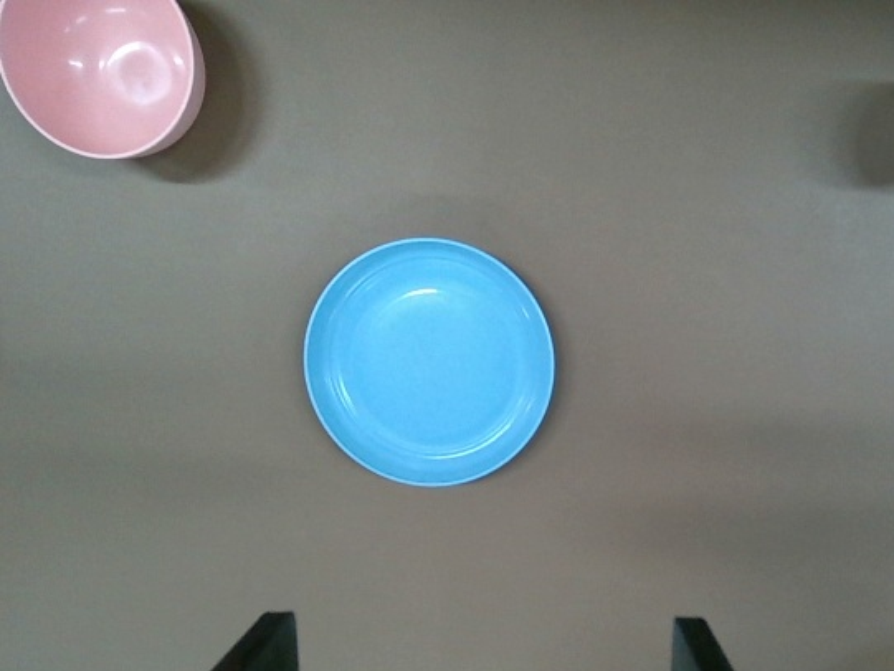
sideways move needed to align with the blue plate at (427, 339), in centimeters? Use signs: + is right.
-7.2
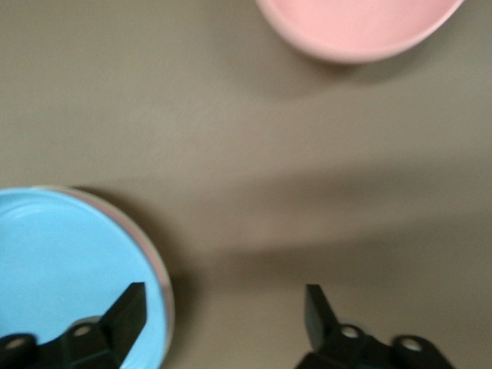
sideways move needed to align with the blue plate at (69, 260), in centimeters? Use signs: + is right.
-14.2
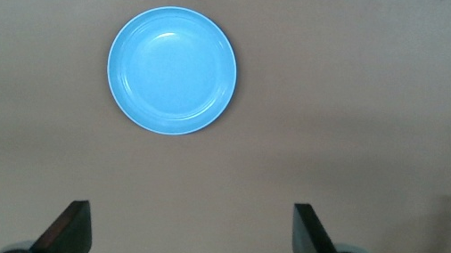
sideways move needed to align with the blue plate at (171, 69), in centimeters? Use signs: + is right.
-5.9
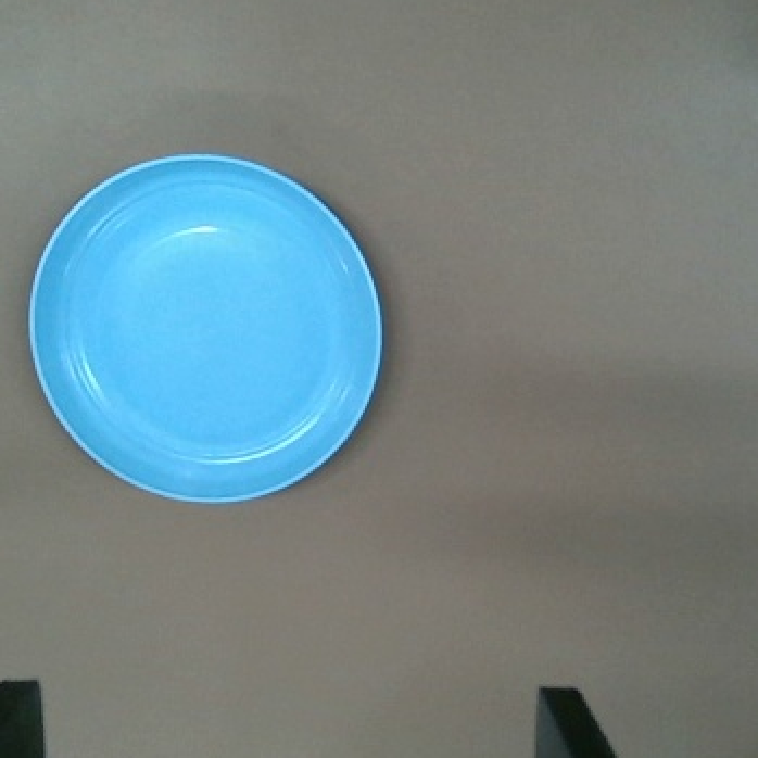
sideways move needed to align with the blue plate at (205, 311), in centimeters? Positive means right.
-7.2
